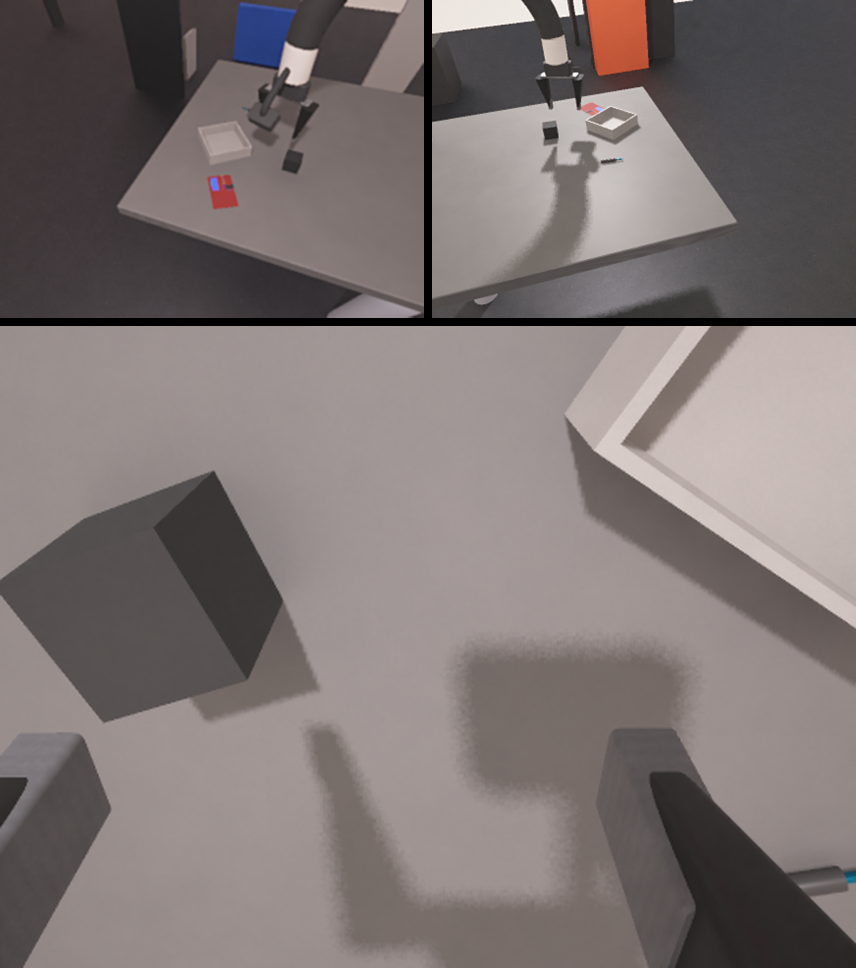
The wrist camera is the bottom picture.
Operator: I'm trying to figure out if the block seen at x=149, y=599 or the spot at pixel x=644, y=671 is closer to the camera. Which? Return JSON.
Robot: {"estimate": "block seen at x=149, y=599"}
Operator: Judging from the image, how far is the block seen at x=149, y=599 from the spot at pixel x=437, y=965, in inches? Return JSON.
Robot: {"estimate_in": 8.0}
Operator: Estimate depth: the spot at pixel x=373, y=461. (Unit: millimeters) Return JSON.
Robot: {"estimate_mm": 145}
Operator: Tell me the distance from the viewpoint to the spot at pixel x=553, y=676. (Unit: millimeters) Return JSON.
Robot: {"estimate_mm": 176}
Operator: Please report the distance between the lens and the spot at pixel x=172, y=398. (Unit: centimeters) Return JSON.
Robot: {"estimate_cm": 13.8}
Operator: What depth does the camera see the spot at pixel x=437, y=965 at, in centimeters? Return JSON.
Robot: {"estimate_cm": 25.5}
